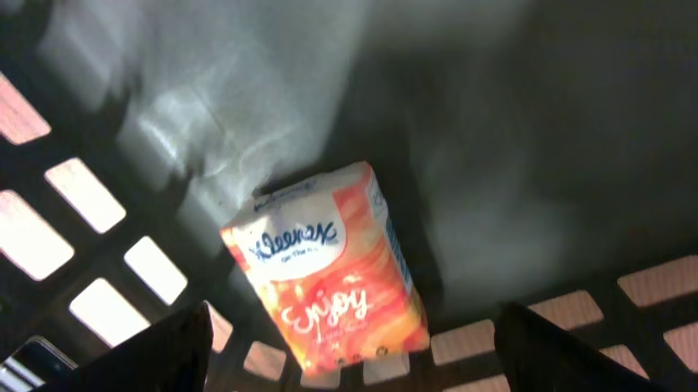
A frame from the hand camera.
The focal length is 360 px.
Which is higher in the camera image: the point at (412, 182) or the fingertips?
The point at (412, 182) is higher in the camera image.
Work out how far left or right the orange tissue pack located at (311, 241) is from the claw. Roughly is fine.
1 cm left, roughly.
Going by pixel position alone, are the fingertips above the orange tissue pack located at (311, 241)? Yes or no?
No.
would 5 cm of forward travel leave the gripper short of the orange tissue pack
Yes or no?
No
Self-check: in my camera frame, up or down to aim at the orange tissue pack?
Head up to aim at the orange tissue pack.
